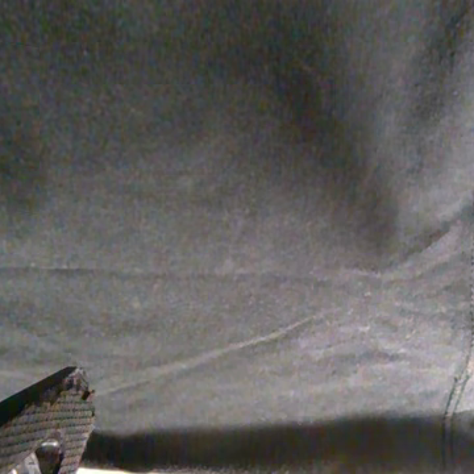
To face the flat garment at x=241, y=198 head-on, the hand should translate 1.4 centimeters to the left and 2.8 centimeters up.
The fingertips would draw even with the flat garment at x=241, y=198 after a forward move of 5.0 centimeters.
